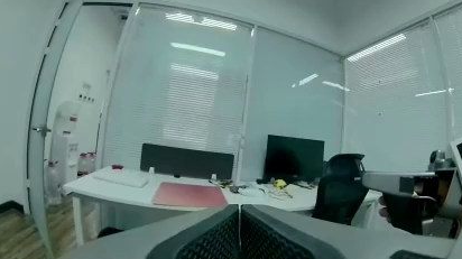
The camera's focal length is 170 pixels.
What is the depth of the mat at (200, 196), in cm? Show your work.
Physical size ≈ 42.3 cm
Edge pixels: (156, 193), (225, 199)
Size in the image = √((225 − 156)² + (199 − 193)²) = 69 px
Depth = focal length × physical size ÷ size in the image = 170 × 42.3 ÷ 69 = 104.2 cm
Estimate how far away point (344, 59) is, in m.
1.90
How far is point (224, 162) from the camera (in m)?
1.45
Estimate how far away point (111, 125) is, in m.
1.27
